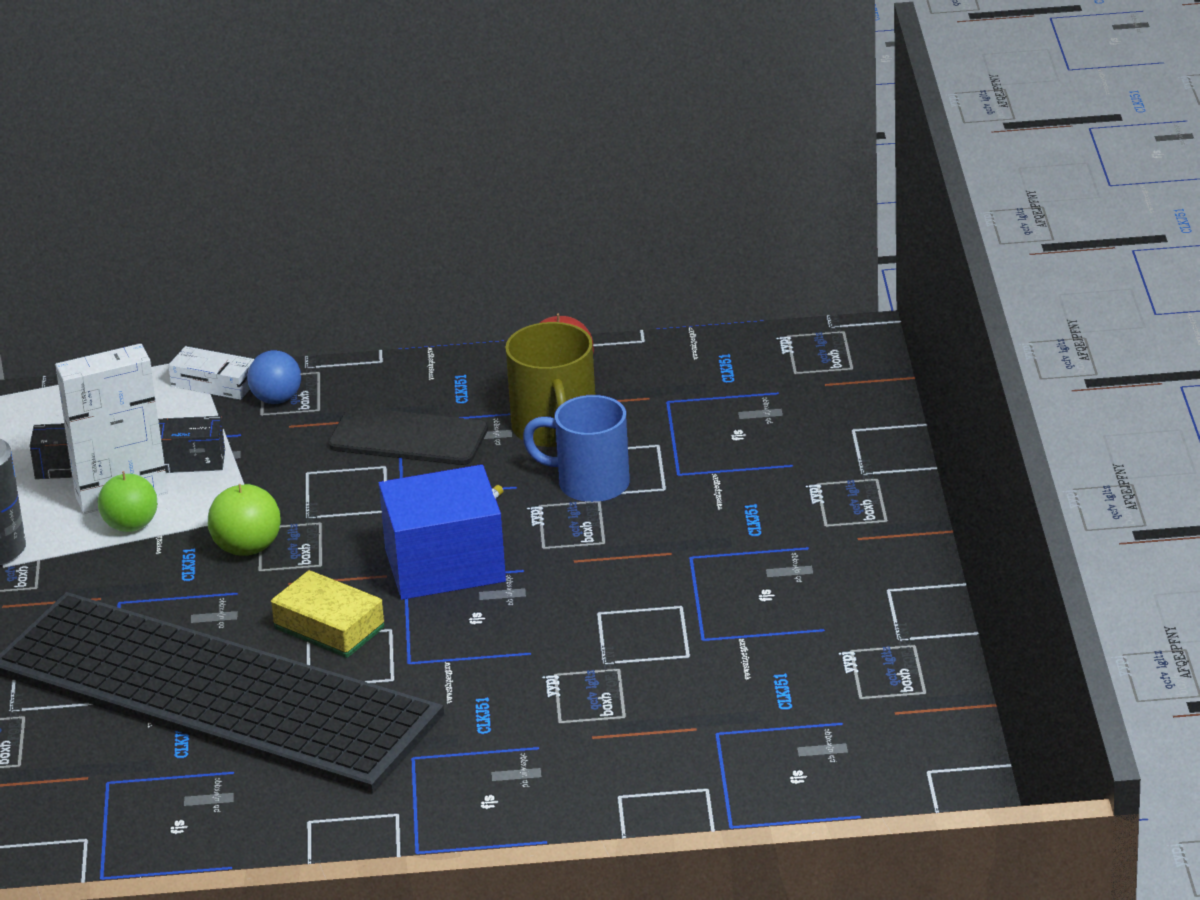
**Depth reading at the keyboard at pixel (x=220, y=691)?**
11.9ft

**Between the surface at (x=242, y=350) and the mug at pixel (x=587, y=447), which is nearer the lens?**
The mug at pixel (x=587, y=447)

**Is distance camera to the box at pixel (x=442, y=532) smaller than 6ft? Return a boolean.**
False

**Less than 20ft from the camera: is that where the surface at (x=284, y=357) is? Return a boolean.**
True

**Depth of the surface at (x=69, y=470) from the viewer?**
13.1ft

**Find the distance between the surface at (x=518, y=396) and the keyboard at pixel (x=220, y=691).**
1.7ft

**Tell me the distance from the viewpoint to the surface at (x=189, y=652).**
12.1ft

